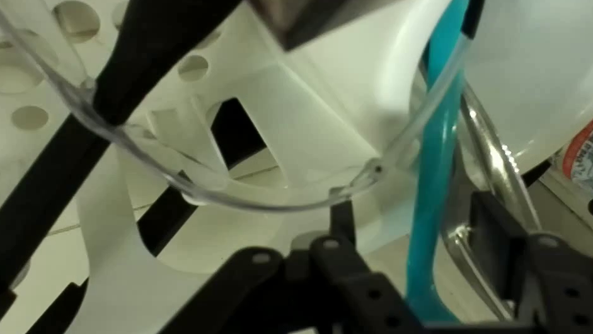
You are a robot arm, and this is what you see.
depth to the grey metal utensil seen at (491, 146) = 7.3 inches
shallower of pixel (328, 279) and pixel (202, 165) = pixel (328, 279)
viewer distance to pixel (552, 14) = 7.0 inches
